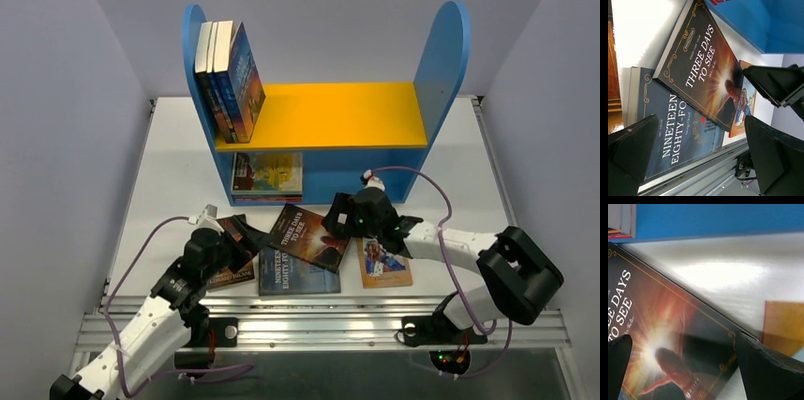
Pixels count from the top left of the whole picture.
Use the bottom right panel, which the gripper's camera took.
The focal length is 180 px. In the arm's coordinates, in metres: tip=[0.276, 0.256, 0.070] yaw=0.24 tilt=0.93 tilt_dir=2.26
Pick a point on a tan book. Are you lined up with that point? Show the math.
Tan book: at (797, 327)
Spot straight below the gripper: (694, 333)
Offset right in the picture ≈ 0.082 m
Offset up in the picture ≈ 0.009 m
Picture right, in the arm's axes = (cos(yaw), sin(yaw)) = (cos(0.24), sin(0.24)) = (0.971, 0.238)
Picture up, in the arm's axes = (-sin(yaw), cos(yaw)) = (-0.238, 0.971)
Move = offset right × picture right + offset up × picture up = 0.082 × (0.971, 0.238) + 0.009 × (-0.238, 0.971) = (0.077, 0.028) m
Goal = tip + move = (0.276, 0.256) + (0.077, 0.028) = (0.353, 0.284) m
Distance to move = √(0.077² + 0.028²) = 0.082 m
Lined up (within 0.02 m)? 0.082 ≥ 0.02, so no
